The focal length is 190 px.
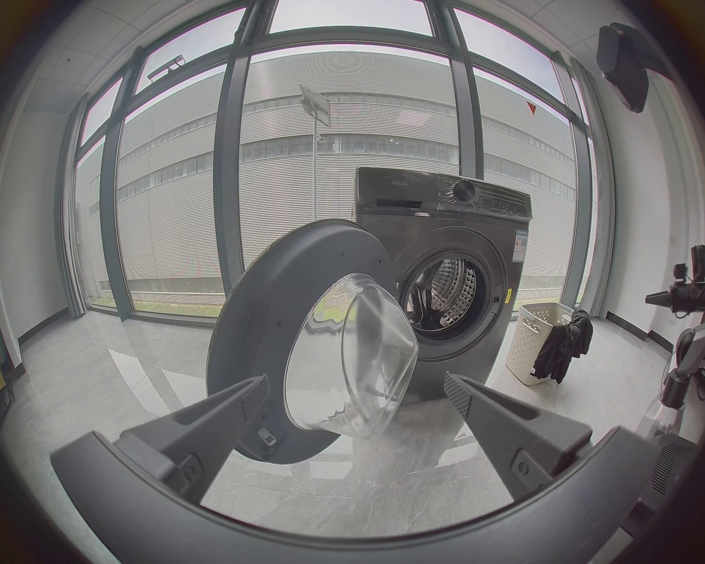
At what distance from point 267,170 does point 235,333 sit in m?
1.180

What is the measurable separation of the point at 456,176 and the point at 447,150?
83.0cm

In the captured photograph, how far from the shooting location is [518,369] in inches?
28.29

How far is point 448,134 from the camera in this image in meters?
0.950

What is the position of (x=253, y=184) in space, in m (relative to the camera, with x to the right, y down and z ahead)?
(-0.603, -0.597, 1.021)

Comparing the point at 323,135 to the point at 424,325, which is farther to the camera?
the point at 323,135

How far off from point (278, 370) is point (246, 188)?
3.974 ft

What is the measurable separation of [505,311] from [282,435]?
2.462 feet

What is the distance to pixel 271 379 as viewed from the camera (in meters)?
0.195

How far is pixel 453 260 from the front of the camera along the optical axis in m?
0.549

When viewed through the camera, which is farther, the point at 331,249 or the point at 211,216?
the point at 211,216

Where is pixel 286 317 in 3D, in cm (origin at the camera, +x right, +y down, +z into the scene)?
(-7.1, 3.9, 20.1)

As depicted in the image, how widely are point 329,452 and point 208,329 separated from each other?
124.8cm

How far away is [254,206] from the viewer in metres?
1.062

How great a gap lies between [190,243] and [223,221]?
17.72 inches

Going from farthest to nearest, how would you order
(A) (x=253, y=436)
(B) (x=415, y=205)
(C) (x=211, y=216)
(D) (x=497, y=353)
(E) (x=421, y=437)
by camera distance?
(C) (x=211, y=216), (D) (x=497, y=353), (E) (x=421, y=437), (B) (x=415, y=205), (A) (x=253, y=436)

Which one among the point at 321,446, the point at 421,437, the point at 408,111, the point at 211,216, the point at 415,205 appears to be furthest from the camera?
the point at 211,216

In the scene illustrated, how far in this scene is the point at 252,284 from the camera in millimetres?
173

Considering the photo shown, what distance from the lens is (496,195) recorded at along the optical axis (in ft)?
1.475

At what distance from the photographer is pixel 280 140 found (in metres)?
0.947

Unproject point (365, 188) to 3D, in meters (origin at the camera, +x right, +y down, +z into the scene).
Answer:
(0.033, -0.230, 0.442)

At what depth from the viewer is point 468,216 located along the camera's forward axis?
18.27 inches

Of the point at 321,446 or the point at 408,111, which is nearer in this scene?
the point at 321,446
